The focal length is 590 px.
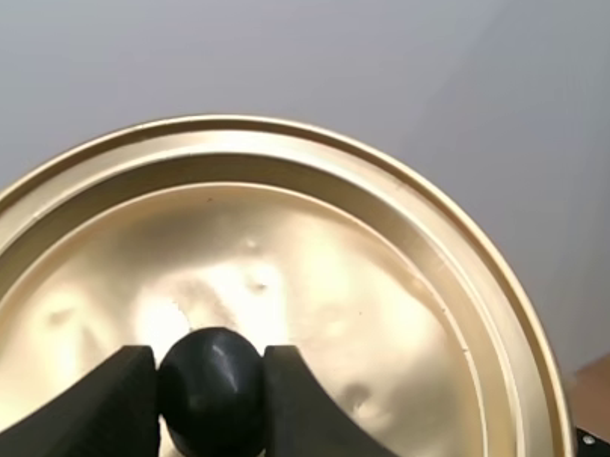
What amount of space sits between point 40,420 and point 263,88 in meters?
0.418

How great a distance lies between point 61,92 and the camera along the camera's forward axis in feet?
1.336

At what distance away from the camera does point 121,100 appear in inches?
16.84

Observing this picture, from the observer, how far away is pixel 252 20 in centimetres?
46.0

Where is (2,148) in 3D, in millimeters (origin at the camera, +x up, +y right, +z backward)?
(56, -212, -398)

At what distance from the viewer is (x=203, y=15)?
441 mm

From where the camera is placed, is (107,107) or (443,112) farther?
(443,112)

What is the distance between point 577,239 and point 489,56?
251 millimetres

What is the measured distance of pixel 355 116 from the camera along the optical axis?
20.73 inches

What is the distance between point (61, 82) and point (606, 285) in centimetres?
65.3

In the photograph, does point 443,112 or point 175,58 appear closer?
point 175,58

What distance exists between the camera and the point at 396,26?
20.56 inches

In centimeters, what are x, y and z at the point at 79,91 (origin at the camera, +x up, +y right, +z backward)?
(9.9, -16.2, -41.2)

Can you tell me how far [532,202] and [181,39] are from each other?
1.358ft

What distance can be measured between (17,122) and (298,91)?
221mm

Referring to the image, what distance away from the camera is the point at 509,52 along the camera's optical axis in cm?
58.6

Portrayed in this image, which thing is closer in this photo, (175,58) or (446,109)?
(175,58)

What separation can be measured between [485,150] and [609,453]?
315 millimetres

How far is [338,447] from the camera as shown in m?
0.076

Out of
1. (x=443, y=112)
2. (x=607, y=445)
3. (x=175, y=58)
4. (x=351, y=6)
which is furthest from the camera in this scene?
(x=443, y=112)

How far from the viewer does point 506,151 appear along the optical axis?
2.019 ft

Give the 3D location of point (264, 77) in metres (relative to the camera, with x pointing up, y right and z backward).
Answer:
(0.123, -0.033, -0.477)

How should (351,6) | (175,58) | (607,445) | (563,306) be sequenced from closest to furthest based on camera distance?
(607,445)
(175,58)
(351,6)
(563,306)
